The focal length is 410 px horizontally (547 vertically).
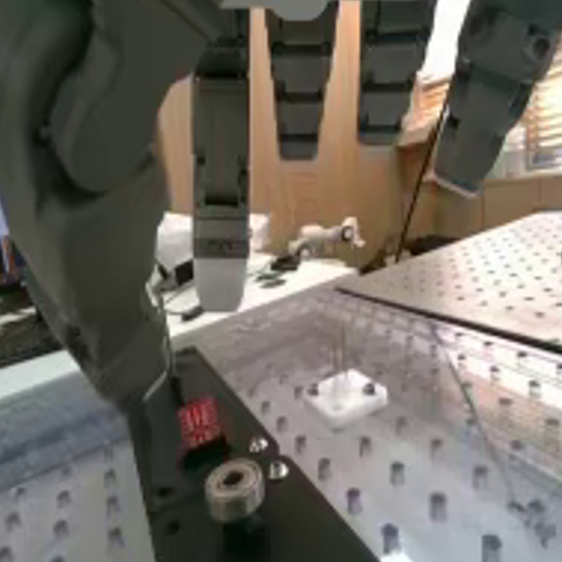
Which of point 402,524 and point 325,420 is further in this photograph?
point 325,420

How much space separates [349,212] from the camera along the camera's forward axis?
313.6 cm

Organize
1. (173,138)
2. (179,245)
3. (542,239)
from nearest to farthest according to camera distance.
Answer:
(542,239) < (179,245) < (173,138)

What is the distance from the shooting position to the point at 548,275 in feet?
1.27

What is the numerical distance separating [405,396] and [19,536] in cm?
21.3

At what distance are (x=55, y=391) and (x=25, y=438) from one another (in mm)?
78

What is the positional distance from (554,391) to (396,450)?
0.09 m

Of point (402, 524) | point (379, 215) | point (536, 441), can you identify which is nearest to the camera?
point (402, 524)

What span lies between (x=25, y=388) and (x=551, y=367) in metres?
0.68

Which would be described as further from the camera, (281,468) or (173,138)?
(173,138)

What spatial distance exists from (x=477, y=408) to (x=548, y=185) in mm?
2781

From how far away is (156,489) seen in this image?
0.642 ft

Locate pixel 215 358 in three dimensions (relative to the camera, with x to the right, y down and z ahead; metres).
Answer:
(-0.058, 0.052, 0.362)

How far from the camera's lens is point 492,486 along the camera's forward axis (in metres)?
0.17

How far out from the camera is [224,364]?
0.34m

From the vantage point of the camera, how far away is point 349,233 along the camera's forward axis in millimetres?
2885

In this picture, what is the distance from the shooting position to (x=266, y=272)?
3.316 feet

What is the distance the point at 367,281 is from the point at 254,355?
7.91 inches

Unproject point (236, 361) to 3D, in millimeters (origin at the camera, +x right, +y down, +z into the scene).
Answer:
(-38, 52, 345)

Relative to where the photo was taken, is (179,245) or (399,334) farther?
(179,245)

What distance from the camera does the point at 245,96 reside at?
128 millimetres

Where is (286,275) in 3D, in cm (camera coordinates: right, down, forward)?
(1.3, -1.0, 93.8)

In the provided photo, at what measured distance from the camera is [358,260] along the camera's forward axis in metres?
3.20
